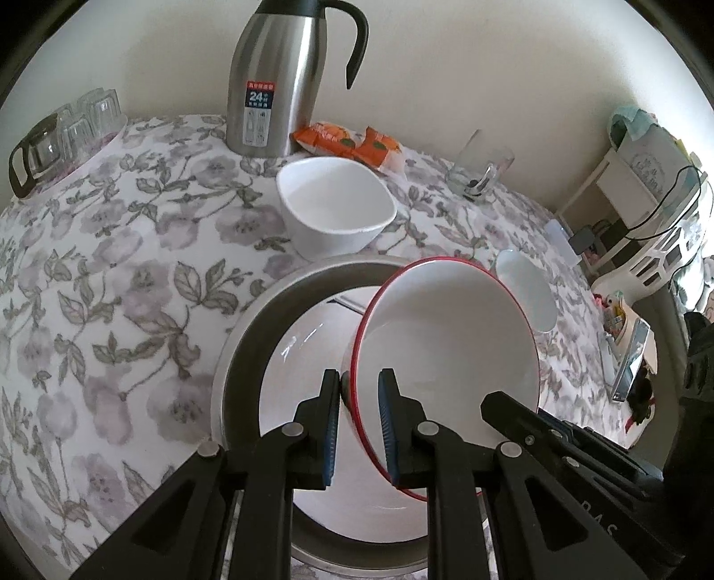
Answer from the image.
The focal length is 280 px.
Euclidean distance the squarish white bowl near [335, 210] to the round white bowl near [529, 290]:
270 mm.
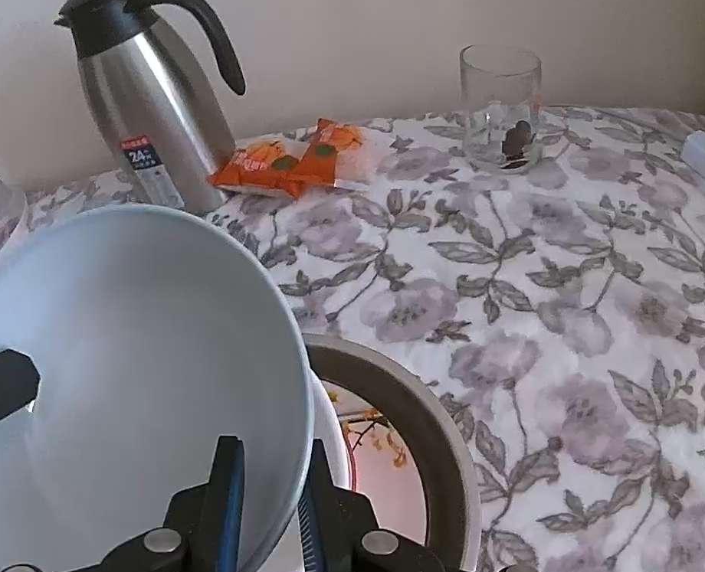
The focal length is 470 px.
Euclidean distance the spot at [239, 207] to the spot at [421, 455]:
342 mm.
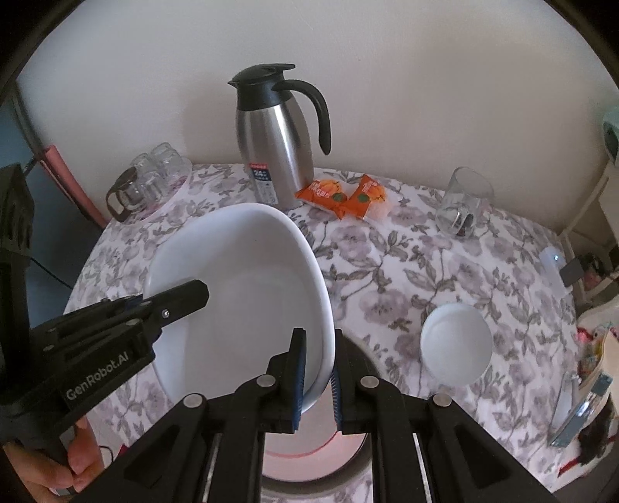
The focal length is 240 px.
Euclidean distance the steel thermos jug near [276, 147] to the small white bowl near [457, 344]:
405 mm.
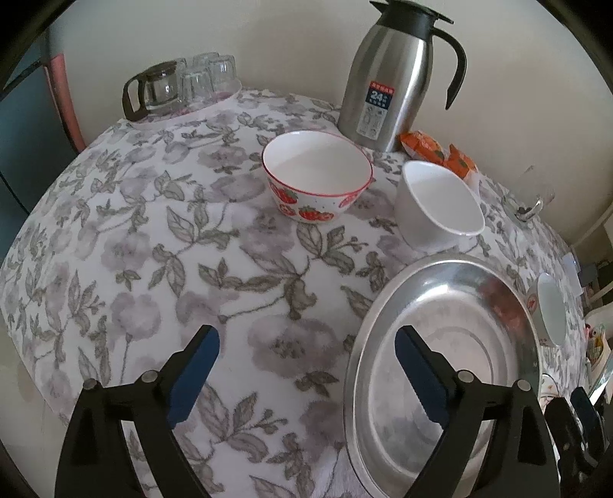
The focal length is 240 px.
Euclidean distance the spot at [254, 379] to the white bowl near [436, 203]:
299 mm.
